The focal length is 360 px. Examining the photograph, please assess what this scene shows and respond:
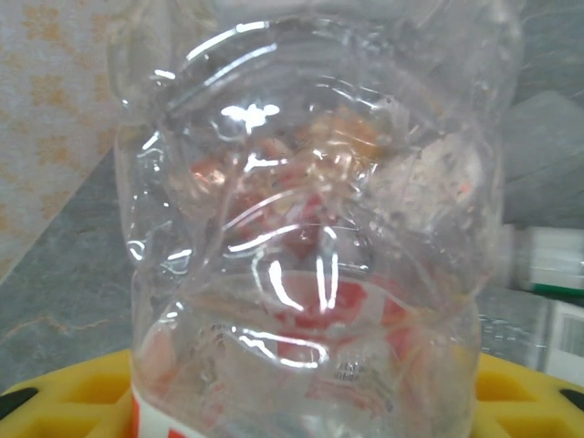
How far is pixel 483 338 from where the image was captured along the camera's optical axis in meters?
0.195

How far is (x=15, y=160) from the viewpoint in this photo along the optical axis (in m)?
0.550

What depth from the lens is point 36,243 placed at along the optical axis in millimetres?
527

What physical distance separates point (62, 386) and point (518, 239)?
0.765 feet

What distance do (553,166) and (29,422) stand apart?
0.911 ft

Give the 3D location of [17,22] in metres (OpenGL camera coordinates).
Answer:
(-0.398, 0.277, -0.508)

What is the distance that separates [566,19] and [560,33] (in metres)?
0.019

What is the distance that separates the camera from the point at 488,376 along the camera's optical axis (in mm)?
71

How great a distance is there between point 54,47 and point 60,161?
177 mm

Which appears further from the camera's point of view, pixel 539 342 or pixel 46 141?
pixel 46 141

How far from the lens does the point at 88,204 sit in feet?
1.699

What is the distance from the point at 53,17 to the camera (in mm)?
537

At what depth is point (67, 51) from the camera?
1.847ft

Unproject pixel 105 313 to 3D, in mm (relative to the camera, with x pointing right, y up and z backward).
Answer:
(-210, -108, -391)

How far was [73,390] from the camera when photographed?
2.53 inches

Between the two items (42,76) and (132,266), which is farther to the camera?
(42,76)

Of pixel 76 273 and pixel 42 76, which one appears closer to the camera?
pixel 76 273
